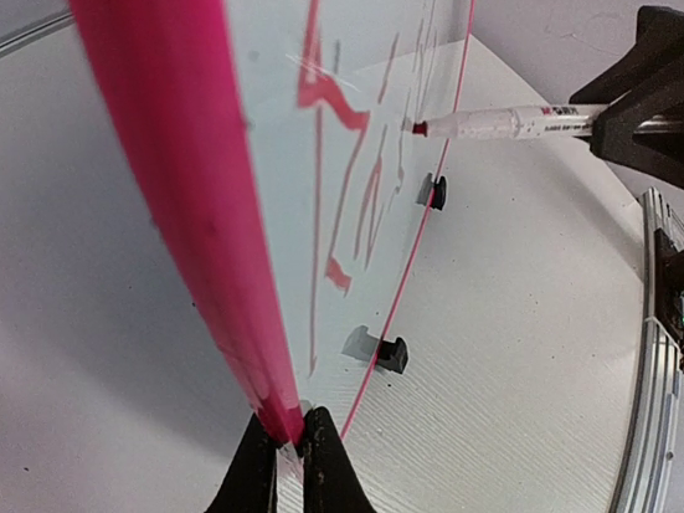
[request] From the gripper's perspective, how far above or below its aim is the marker?
[reply] 62 millimeters up
[request] If the end effector travels 100 millimeters straight along where it's pointed, does it stop short of the marker? Reply YES or NO.
[reply] NO
[request] How far must the arm move sideways so the gripper is aligned with the marker?
[reply] 69 millimeters right
